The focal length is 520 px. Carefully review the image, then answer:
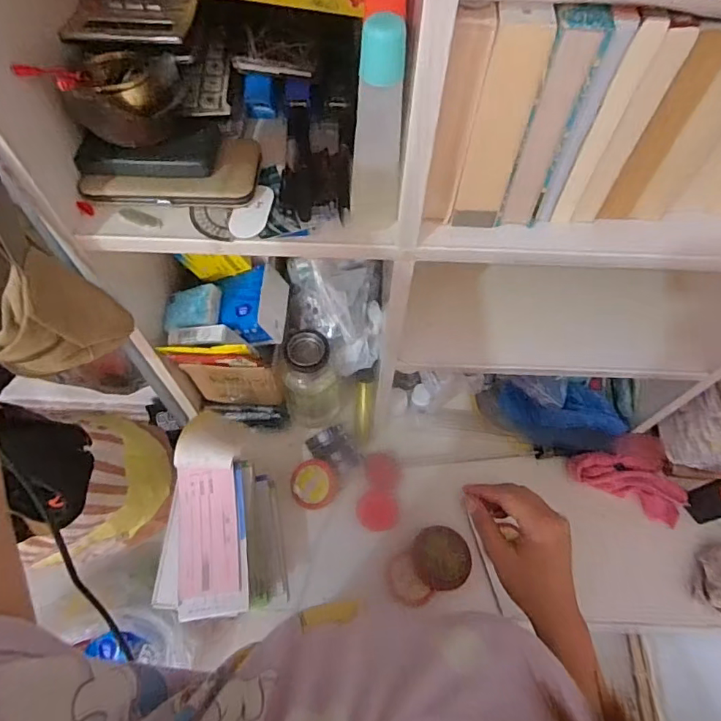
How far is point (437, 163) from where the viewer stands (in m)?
0.423

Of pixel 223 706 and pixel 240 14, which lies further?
pixel 240 14

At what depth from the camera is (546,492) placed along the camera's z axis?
2.694ft

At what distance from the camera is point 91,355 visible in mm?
525

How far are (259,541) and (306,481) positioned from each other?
0.356 ft

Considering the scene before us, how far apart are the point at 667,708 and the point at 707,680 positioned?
194 mm

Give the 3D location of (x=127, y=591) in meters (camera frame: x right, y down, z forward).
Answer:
(-0.586, 0.582, 1.302)

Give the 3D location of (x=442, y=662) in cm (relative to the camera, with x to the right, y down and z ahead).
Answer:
(4.5, 16.8, 28.8)

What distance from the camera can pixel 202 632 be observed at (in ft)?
3.938

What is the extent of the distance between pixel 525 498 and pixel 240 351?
34.8 centimetres

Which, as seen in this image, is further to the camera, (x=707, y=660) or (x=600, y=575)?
(x=707, y=660)

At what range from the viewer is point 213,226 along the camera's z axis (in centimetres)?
46.1

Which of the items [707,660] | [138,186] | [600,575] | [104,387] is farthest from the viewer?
[707,660]

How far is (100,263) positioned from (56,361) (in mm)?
103

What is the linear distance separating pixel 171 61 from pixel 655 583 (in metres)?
0.904

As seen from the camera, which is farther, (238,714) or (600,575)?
(600,575)

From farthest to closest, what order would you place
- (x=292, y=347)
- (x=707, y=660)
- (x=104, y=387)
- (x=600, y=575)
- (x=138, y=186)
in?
(x=707, y=660) > (x=104, y=387) > (x=600, y=575) > (x=292, y=347) > (x=138, y=186)

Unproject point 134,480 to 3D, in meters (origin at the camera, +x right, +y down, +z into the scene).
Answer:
(-0.341, 0.182, 0.782)

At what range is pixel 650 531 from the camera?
781 mm

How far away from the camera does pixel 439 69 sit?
312 millimetres

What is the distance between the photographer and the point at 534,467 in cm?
82.6

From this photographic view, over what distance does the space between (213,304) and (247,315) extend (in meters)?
0.044

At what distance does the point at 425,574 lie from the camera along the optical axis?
2.388ft
